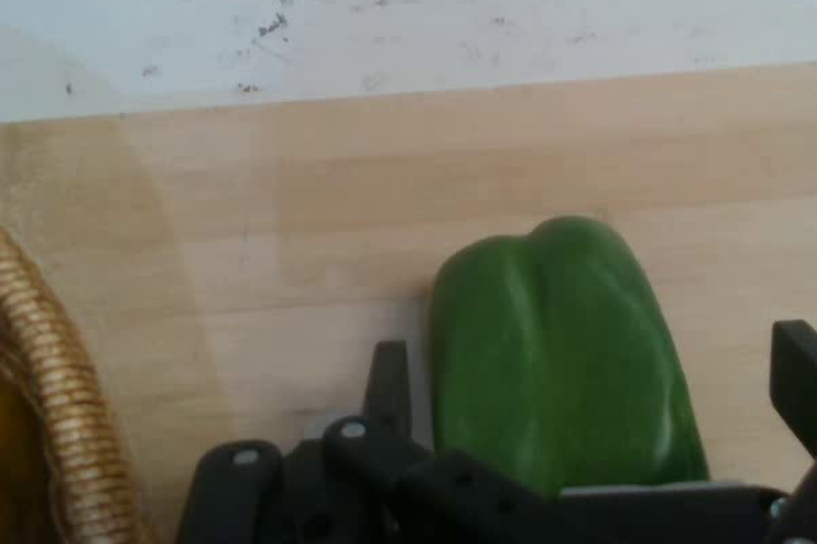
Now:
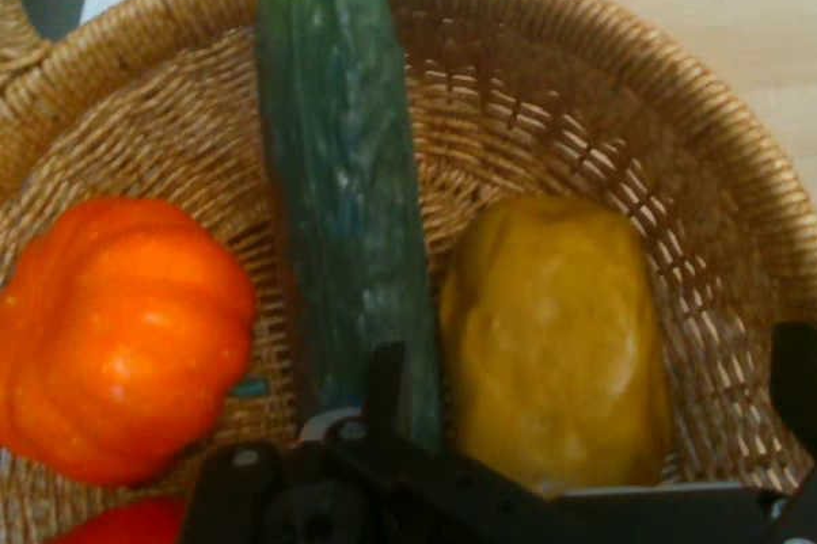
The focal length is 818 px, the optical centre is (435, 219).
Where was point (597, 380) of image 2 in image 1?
out of view
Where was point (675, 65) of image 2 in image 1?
out of view
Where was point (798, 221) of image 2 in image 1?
[58, 426]
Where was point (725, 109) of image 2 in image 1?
[11, 300]
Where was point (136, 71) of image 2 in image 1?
out of view
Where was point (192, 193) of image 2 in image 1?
out of view
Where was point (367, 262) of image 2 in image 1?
out of view
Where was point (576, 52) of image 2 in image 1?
out of view
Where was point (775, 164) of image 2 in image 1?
[46, 363]
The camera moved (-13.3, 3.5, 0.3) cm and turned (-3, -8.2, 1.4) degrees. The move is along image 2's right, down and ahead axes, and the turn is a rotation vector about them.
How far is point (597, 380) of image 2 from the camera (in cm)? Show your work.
In image 1: out of view, so can't triangulate
Depth ≈ 19.7 cm
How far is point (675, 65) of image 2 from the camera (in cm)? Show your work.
In image 1: out of view, so can't triangulate
Depth ≈ 19.5 cm
